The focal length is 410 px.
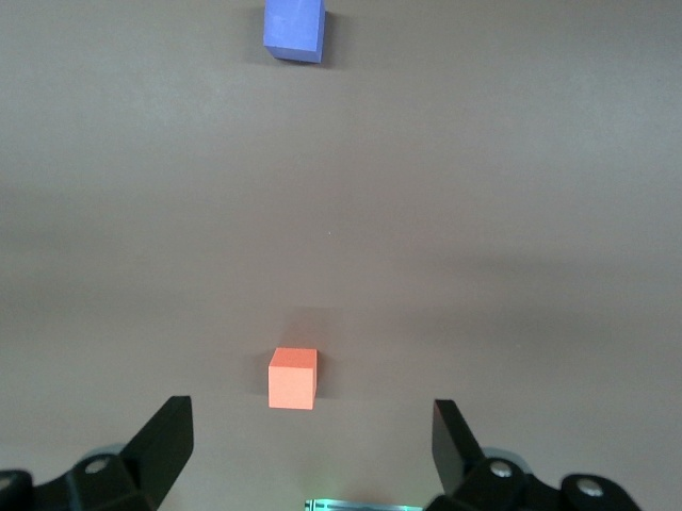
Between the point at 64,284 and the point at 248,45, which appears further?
the point at 64,284

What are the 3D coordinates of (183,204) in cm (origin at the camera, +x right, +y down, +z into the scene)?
(-21.7, -7.1, 55.7)

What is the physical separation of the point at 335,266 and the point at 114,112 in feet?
1.151

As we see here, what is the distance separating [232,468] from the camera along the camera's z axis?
66.7 centimetres

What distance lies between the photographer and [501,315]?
1.936 ft

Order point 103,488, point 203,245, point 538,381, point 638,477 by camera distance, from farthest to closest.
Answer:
point 638,477 > point 538,381 > point 203,245 > point 103,488

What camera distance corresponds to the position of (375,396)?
627mm

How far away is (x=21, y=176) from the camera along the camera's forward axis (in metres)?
0.551

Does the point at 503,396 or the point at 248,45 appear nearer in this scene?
the point at 248,45

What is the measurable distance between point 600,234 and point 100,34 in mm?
697

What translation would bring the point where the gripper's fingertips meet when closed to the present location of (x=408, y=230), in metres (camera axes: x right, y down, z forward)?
(0.099, -0.096, 0.397)

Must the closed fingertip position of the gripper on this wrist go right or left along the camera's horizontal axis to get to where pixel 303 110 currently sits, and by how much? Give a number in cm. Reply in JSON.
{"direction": "left", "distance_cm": 4.1}

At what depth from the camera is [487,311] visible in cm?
58.9

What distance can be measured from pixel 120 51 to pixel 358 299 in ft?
1.453

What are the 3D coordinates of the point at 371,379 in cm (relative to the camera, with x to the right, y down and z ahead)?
(4.2, 18.4, 62.0)

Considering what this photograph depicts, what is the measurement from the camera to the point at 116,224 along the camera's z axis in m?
0.566

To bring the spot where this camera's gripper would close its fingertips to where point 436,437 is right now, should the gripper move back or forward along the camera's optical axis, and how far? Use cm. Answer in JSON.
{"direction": "back", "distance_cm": 2.4}

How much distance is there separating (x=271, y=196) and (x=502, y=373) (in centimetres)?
42.5

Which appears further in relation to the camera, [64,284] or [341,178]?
[64,284]

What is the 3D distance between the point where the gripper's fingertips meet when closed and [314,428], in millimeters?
526

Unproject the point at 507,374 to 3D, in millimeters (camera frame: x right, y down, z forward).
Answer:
(245, 175, 614)

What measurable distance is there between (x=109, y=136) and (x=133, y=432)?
0.455 m

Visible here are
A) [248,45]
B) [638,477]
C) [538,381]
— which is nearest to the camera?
[248,45]

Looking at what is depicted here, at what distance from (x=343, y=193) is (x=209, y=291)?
0.778 feet

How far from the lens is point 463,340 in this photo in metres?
0.601

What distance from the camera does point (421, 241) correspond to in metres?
0.564

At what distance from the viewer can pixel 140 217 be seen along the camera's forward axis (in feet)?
1.846
